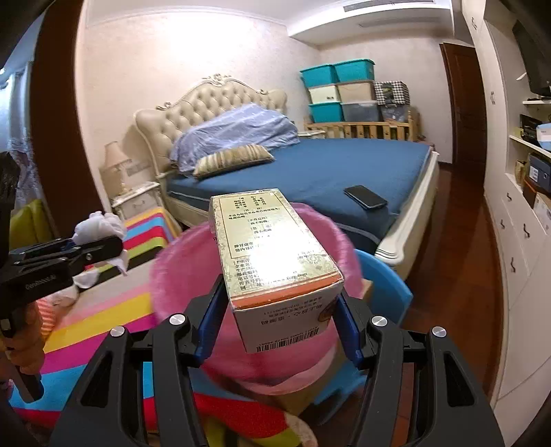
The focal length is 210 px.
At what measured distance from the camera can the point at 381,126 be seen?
236.8 centimetres

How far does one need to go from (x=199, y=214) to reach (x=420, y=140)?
10.533 ft

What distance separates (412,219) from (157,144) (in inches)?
80.42

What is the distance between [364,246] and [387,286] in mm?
216

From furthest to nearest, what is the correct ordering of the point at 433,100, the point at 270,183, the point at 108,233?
the point at 433,100 → the point at 270,183 → the point at 108,233

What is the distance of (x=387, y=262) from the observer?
1.624ft

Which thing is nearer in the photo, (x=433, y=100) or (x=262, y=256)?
(x=262, y=256)

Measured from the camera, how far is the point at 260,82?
238.2 cm

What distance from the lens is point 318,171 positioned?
3.270 ft

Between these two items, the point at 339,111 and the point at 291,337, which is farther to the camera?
the point at 339,111

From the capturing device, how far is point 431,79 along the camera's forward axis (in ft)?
6.55

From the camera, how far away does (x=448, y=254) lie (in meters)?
1.11

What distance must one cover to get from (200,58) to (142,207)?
1.83 m

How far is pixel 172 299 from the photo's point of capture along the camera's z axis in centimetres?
20.8

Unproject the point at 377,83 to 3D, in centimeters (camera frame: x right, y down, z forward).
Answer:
(132.4, -188.9, 209.4)

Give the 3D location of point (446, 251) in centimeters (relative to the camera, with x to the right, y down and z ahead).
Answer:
(119.1, 17.0, 113.6)

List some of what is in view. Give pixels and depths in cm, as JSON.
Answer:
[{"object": "tissue", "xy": [100, 225], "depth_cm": 12.9}, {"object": "pink bin liner", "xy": [179, 275], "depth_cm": 25.8}, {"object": "blue chair", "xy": [386, 289], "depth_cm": 38.9}]

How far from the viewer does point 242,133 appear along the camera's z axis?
5.661 ft
